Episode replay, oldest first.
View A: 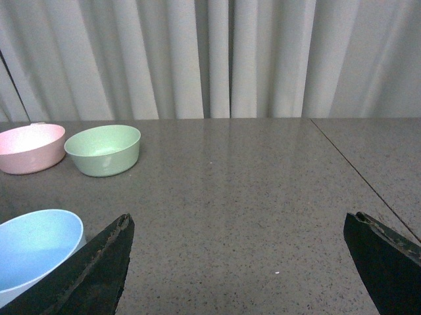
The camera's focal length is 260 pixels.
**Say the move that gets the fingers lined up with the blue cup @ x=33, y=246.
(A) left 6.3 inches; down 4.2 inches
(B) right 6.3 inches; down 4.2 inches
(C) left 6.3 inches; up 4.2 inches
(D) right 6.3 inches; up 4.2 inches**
A

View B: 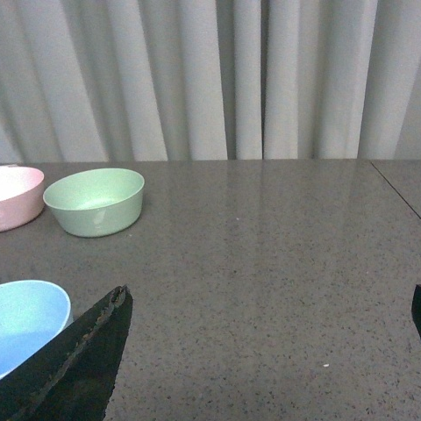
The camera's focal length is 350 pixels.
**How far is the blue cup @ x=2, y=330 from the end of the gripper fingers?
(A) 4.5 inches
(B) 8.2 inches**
B

